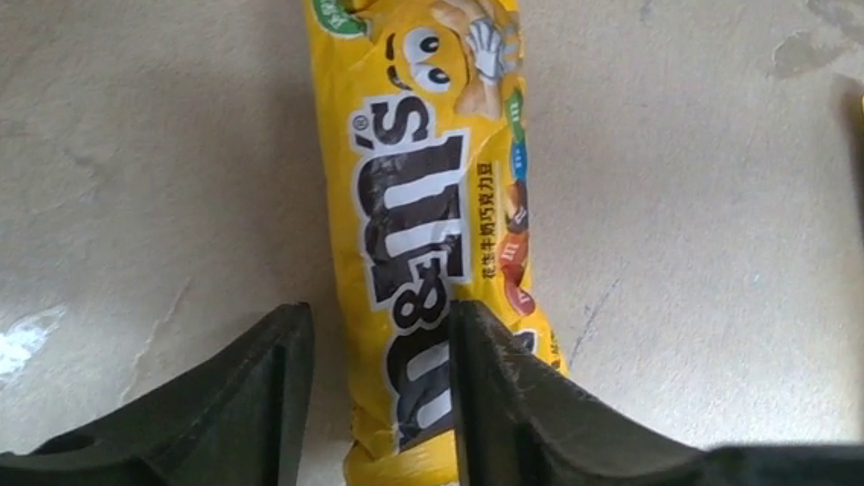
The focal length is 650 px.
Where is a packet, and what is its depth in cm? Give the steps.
Pixel: (412, 34)
Opposite edges: (330, 221), (527, 202)
Size in pixels = sqrt((527 - 330)**2 + (221 - 202)**2) = 198 px
True size ~ 4.4 cm
Distance = focal length * true size / size in pixels = 650 * 4.4 / 198 = 14.4 cm
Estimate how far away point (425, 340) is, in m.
0.137
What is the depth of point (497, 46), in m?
0.141
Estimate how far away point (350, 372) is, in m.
0.138
